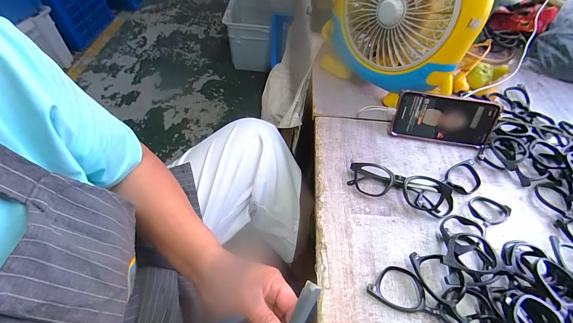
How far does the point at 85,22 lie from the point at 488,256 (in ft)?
7.86

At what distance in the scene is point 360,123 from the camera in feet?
1.60

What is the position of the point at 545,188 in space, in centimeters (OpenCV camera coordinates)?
(41.5, 4.2, 42.4)

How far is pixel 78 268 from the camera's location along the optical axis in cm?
18.6

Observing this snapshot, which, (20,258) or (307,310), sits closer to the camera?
(20,258)

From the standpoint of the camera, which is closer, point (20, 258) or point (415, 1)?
point (20, 258)

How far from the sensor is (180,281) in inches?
15.73

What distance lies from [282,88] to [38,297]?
0.95 meters

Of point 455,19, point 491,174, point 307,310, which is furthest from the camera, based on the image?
point 491,174

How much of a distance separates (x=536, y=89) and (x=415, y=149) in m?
0.39

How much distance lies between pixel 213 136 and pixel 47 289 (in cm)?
32.3

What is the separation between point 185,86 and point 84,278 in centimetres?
157.4

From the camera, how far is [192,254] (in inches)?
11.21

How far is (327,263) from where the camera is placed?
33.7cm

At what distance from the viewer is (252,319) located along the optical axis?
0.25 m

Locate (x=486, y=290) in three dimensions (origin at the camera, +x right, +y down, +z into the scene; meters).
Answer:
(0.237, 0.153, 0.314)

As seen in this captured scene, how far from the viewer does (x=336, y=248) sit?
0.35 m

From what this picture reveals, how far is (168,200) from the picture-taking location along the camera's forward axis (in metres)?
0.32

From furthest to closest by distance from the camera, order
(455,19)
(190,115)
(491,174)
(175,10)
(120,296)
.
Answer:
(175,10) > (190,115) > (491,174) > (455,19) > (120,296)

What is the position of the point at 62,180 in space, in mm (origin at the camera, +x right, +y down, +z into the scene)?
(-158, 13, 187)

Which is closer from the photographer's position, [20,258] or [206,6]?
[20,258]

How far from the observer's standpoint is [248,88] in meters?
1.62

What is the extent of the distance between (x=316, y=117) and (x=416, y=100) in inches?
6.66
